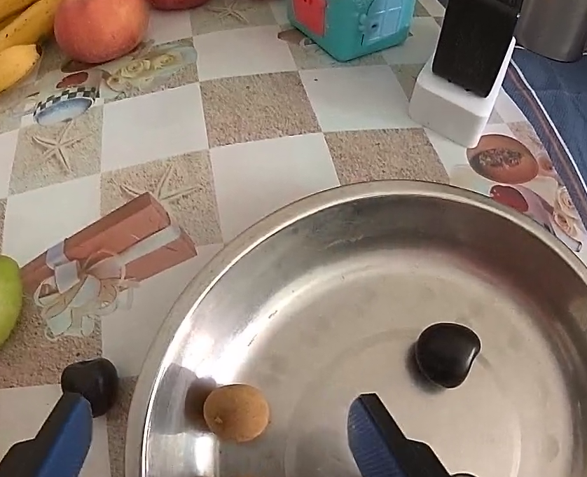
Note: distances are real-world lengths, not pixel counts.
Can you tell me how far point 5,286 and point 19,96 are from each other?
0.608ft

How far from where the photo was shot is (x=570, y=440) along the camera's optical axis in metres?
0.16

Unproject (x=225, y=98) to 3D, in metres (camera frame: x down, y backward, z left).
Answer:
(-0.088, -0.257, 0.040)

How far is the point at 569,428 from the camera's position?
0.16 m

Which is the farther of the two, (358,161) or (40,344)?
(358,161)

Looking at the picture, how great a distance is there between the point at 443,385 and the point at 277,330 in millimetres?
79

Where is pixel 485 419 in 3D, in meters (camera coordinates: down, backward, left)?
(0.079, -0.172, -0.092)

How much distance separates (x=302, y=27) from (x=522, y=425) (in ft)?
0.92

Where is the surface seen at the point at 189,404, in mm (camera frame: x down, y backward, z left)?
(67, -160, 41)

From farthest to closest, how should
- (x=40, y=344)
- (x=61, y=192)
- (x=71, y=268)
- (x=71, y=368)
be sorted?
(x=61, y=192) > (x=71, y=268) > (x=40, y=344) > (x=71, y=368)

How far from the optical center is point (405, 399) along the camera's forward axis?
178 mm

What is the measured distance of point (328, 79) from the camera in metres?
0.27

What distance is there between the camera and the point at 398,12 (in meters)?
0.26

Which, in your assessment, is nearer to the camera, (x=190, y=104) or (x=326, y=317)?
(x=326, y=317)

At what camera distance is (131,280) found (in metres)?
0.20

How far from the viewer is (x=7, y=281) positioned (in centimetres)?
17.4

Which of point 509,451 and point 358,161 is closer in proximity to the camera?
point 509,451

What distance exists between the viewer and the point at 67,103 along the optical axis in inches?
10.26

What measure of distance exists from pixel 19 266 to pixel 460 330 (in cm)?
22.7

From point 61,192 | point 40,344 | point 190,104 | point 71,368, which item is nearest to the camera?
point 71,368

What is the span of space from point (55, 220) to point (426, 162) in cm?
21.4

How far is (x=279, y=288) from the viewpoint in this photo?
189mm

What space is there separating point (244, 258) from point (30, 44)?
27.6 centimetres
